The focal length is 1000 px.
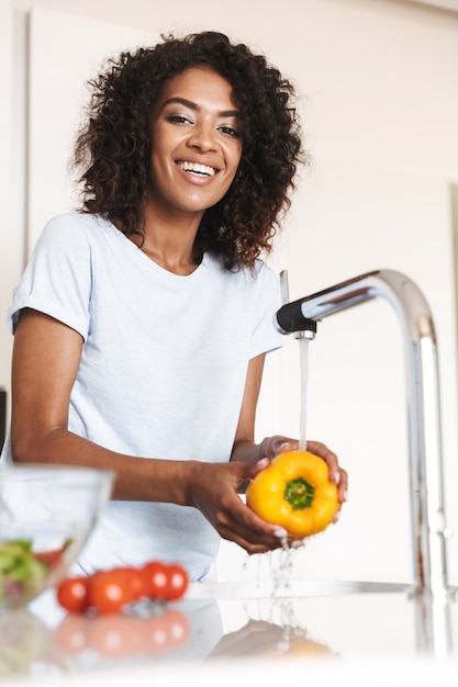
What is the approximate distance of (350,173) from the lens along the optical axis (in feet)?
11.9

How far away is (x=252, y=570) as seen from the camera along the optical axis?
3090mm

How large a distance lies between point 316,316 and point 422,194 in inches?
104

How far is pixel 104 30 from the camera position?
3057 mm

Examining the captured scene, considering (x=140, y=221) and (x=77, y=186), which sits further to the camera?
(x=77, y=186)

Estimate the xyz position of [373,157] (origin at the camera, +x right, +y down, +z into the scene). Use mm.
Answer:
(537, -690, 3711)

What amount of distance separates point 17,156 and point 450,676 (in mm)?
2557

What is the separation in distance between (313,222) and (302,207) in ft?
0.21

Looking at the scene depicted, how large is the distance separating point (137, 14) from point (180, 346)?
1981mm

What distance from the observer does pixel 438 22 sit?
13.0ft

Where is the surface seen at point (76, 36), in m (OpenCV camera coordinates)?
(-0.46, -0.92, 3.01)

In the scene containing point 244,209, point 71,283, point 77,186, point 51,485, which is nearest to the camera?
point 51,485

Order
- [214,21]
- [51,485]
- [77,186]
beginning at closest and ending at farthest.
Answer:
[51,485] < [77,186] < [214,21]

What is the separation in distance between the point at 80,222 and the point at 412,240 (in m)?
2.27

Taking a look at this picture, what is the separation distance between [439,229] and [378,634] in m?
3.07

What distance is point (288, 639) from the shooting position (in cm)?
81

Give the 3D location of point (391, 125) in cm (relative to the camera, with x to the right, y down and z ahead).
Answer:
(62, -83, 380)

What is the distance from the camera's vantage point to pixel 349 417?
11.4 ft

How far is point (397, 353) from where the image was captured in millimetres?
3615

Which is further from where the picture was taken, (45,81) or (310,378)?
(310,378)

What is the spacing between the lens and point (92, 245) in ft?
5.33

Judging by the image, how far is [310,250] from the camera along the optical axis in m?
3.50
